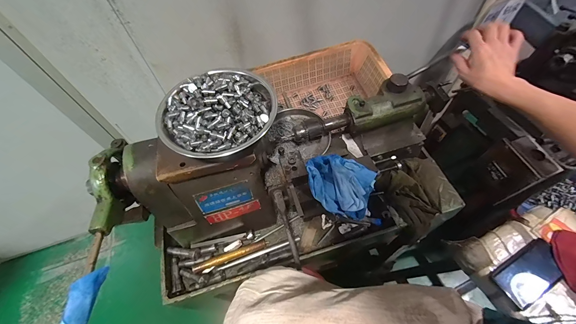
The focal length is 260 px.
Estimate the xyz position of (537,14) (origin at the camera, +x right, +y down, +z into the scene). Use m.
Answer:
(0.763, -0.450, 0.787)

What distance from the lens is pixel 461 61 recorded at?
462 mm

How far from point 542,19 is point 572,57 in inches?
15.58

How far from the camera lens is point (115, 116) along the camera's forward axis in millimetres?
831

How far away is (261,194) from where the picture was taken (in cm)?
50.2

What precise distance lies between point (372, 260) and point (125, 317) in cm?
111.9

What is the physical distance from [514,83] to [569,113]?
81 millimetres

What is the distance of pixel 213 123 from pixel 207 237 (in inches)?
13.49

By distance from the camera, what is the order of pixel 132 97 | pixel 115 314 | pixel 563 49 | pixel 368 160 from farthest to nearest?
pixel 115 314 → pixel 132 97 → pixel 563 49 → pixel 368 160

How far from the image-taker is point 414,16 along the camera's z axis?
3.351ft

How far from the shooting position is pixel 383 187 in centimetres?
60.4

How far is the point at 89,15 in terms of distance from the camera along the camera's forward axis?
1.951ft

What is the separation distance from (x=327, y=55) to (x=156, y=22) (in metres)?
0.460

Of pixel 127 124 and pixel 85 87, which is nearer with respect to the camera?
pixel 85 87

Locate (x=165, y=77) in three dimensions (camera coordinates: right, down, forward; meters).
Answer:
(-0.368, -0.252, 0.771)

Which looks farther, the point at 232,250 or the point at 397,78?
the point at 232,250

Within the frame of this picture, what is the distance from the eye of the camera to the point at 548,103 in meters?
0.376

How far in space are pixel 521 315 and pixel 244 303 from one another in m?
0.546

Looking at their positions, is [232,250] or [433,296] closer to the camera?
[433,296]

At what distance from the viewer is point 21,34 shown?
0.584 m

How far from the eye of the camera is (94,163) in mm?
409

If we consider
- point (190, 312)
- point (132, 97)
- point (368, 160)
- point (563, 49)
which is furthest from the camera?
point (190, 312)

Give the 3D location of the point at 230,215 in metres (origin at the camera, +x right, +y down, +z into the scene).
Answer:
(-0.117, 0.108, 0.521)
